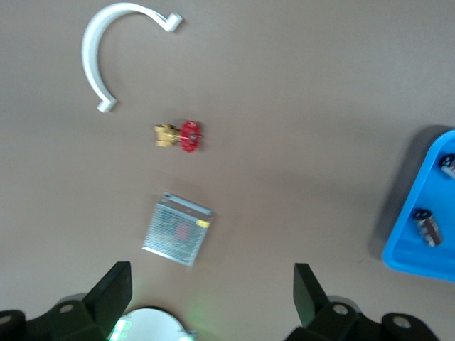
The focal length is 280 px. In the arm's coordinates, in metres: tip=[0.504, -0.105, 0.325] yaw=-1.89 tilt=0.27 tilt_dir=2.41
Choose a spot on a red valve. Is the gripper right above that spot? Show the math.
Red valve: at (190, 134)
Going straight down, the gripper lands at: (244, 146)
Gap right in the picture ~ -0.087 m
Gap up in the picture ~ 0.027 m
Picture right, in the arm's axes = (cos(yaw), sin(yaw)) = (cos(-1.89), sin(-1.89)) = (-0.314, -0.949)
Picture up, in the arm's axes = (-sin(yaw), cos(yaw)) = (0.949, -0.314)
Move = gap right * picture right + gap up * picture up = -0.087 * (-0.314, -0.949) + 0.027 * (0.949, -0.314) = (0.053, 0.074) m
New position = tip + move = (0.504, -0.105) + (0.053, 0.074) = (0.557, -0.031) m
Length of the move = sqrt(0.053**2 + 0.074**2) = 0.091 m
Lined up (within 0.02 m)? 0.091 >= 0.02, so no
